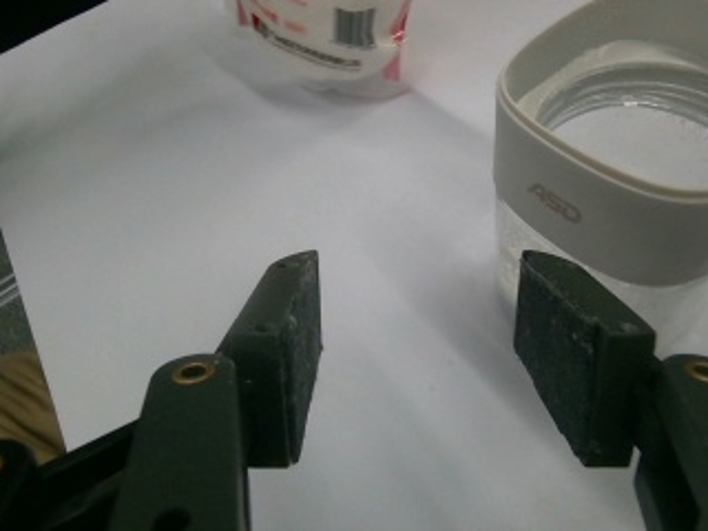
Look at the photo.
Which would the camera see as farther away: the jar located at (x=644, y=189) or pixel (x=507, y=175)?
Pixel (x=507, y=175).

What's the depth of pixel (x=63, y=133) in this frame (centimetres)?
I'd say 36.8 centimetres.

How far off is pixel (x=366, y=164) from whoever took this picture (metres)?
Approximately 0.272 metres.

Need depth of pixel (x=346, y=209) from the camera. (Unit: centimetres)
25.8 centimetres from the camera.

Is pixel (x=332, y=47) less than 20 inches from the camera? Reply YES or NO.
YES

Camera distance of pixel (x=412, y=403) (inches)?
Depth: 7.5 inches.

